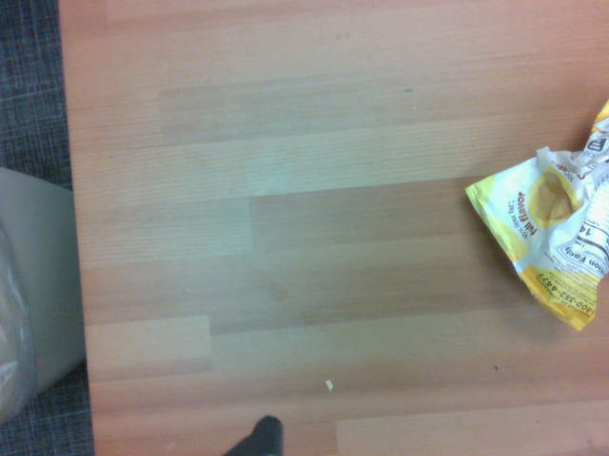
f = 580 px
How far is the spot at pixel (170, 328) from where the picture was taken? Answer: About 40.3 cm.
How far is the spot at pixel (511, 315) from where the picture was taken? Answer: About 40.0 cm.
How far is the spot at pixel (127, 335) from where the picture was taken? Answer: About 40.3 cm.
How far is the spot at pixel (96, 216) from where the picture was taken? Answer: About 40.8 cm.
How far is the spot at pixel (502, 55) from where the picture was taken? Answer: About 40.5 cm.
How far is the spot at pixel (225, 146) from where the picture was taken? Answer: About 40.9 cm.
